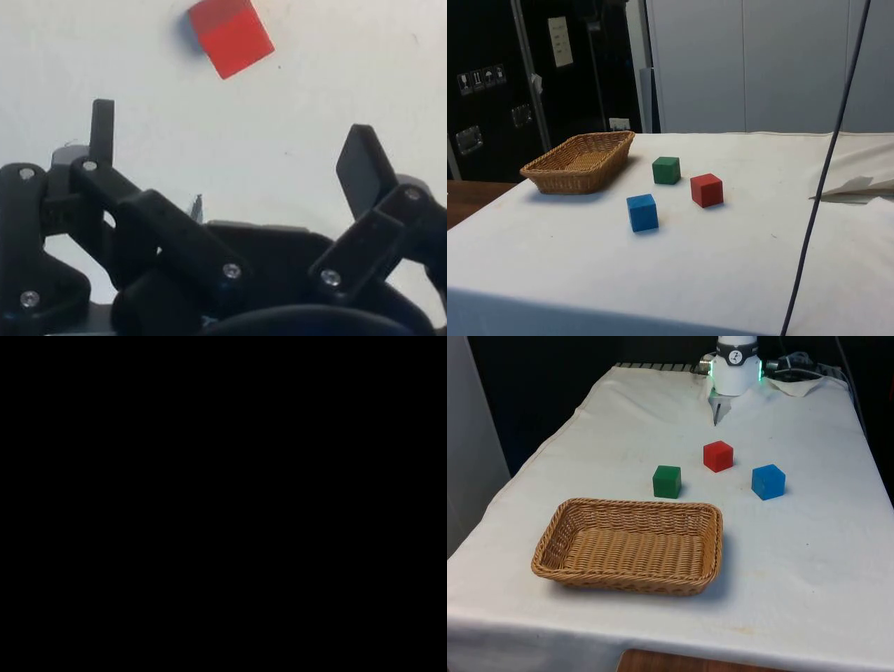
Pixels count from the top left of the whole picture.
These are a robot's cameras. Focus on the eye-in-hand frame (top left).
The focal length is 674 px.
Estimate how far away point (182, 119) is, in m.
0.658
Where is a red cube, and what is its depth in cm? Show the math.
Position in the image: (231, 28)
Edges: (199, 45), (257, 15)
Apparent size = √((257 − 199)² + (45 − 15)²) = 65 px
Physical size ≈ 5.1 cm
Distance = focal length × physical size / apparent size = 674 × 5.1 / 65 = 52.9 cm
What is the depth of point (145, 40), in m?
0.595
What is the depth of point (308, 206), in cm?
75.9
